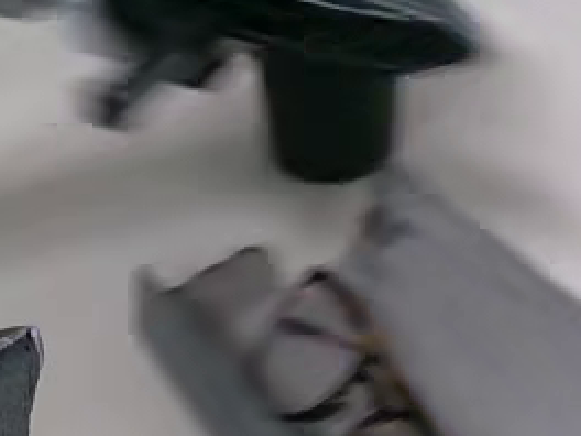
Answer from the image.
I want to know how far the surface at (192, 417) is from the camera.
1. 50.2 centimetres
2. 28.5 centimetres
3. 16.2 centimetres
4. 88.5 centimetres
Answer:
2. 28.5 centimetres
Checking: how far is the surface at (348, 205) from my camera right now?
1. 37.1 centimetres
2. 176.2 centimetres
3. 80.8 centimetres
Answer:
1. 37.1 centimetres
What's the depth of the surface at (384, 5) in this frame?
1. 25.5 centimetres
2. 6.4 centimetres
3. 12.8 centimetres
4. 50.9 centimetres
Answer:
1. 25.5 centimetres
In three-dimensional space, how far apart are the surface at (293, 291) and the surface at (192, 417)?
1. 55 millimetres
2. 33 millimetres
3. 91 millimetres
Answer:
1. 55 millimetres
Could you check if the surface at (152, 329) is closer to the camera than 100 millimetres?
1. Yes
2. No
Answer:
2. No
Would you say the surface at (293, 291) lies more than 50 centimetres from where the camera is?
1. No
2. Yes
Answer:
1. No
